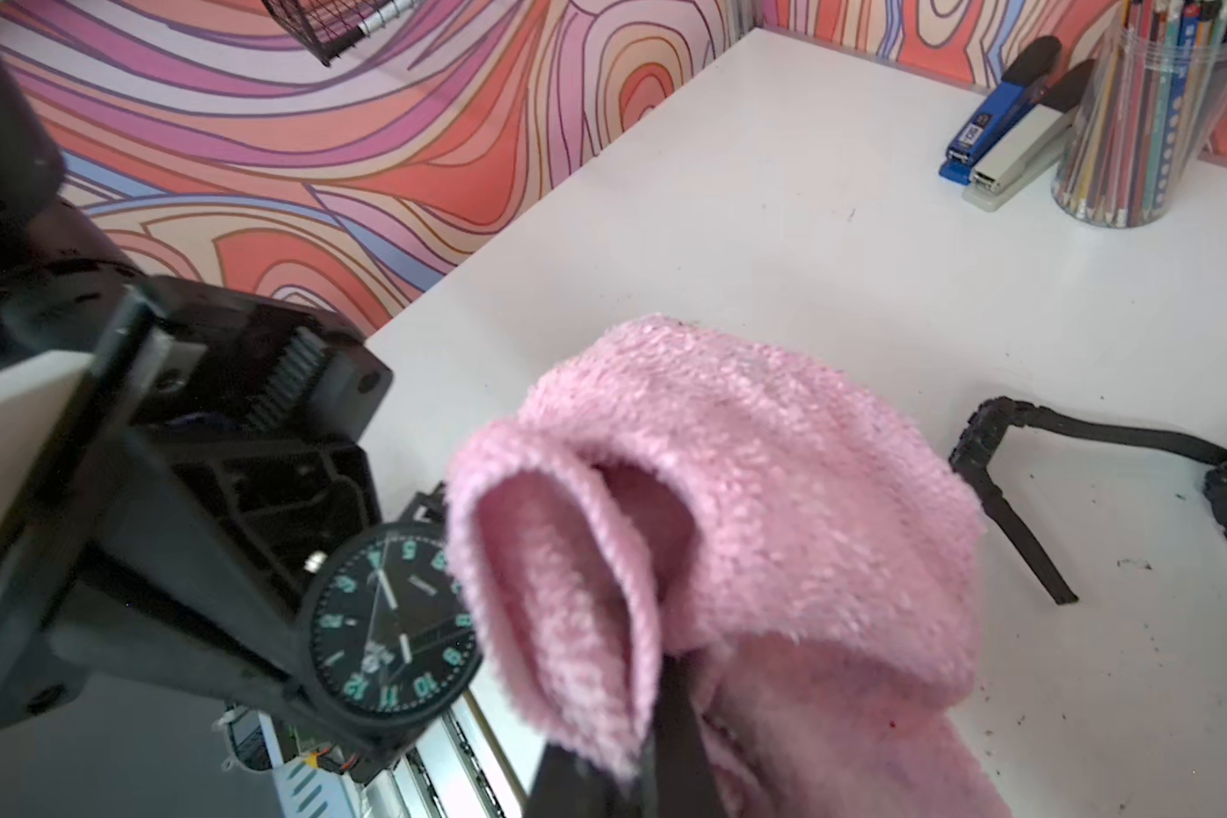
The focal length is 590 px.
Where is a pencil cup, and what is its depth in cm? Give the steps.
Pixel: (1162, 88)
Opposite edges: (1091, 82), (1203, 145)
Apparent size = sqrt((1203 - 1091)^2 + (145 - 82)^2) = 129 px
Real size: about 9.1 cm
Distance from the camera = focal length * real size / apparent size = 590 * 9.1 / 129 = 41.6 cm
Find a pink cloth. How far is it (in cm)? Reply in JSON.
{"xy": [705, 505], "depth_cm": 8.0}
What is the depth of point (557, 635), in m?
0.071
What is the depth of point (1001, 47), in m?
0.619
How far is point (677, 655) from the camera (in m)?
0.083
